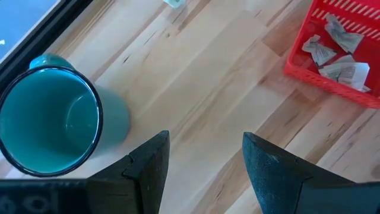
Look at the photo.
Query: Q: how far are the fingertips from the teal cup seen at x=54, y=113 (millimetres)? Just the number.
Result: 237
